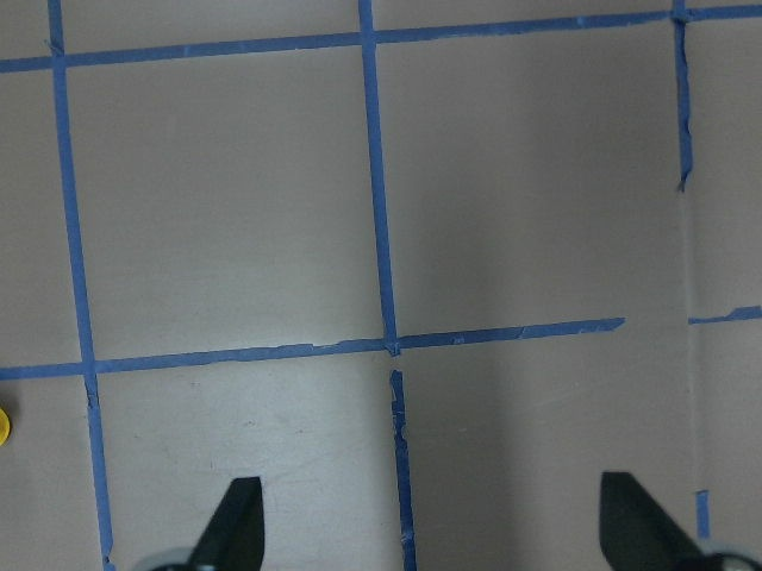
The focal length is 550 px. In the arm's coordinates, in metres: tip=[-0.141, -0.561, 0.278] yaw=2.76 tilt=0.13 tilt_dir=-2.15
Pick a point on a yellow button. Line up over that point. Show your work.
Yellow button: pixel (4, 416)
Spot straight below the gripper: (394, 365)
Gap right in the image ≈ -0.306 m
Gap up in the image ≈ -0.035 m
Image right, in the arm's axes = (cos(yaw), sin(yaw)) = (cos(2.76), sin(2.76)) = (-0.928, 0.372)
Image up, in the arm's axes = (-sin(yaw), cos(yaw)) = (-0.372, -0.928)
Move = gap right × image right + gap up × image up = -0.306 × (-0.928, 0.372) + (-0.035) × (-0.372, -0.928) = (0.297, -0.081) m
Target = tip + move = (-0.141, -0.561) + (0.297, -0.081) = (0.156, -0.642) m
Distance to move = √(0.297² + (-0.081)²) = 0.308 m
Lined up to begin with (within 0.02 m)? 0.308 ≥ 0.02, so no
